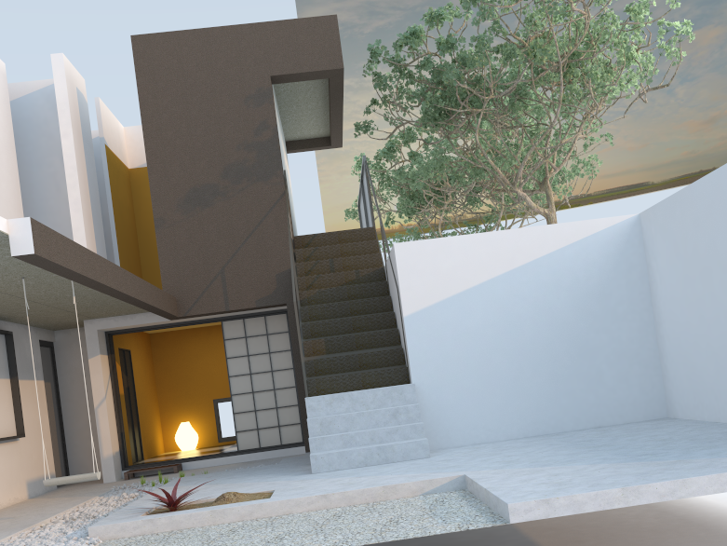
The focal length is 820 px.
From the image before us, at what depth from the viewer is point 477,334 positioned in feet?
28.8

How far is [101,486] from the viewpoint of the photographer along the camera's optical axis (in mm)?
10274

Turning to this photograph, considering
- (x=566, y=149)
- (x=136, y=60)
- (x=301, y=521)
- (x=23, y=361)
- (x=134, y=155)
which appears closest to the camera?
(x=301, y=521)

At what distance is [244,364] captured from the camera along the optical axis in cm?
1154

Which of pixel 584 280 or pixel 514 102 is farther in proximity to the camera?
pixel 514 102

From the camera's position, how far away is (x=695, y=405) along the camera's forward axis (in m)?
7.99

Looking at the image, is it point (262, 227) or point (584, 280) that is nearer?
point (584, 280)

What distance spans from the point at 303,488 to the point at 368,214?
659 centimetres

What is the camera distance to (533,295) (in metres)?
8.85

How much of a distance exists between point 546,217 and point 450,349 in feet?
10.7

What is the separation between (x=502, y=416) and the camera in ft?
28.4

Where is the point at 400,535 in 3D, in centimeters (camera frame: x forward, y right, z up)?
(468, 22, -153)

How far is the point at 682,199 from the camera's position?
7914 mm

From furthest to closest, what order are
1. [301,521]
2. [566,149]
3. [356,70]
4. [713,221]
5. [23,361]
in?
[356,70] → [566,149] → [23,361] → [713,221] → [301,521]

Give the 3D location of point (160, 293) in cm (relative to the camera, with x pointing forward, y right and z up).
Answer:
(991, -242, -25)

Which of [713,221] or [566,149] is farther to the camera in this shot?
[566,149]

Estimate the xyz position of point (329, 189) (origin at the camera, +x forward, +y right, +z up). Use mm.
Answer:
(23726, -941, 2334)

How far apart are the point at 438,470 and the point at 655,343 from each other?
343 centimetres

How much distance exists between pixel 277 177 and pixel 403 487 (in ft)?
19.4

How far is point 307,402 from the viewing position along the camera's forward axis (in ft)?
27.8

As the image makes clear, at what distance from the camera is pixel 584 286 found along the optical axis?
8.88 meters

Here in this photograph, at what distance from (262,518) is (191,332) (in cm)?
851

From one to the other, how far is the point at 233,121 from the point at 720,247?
6.54m
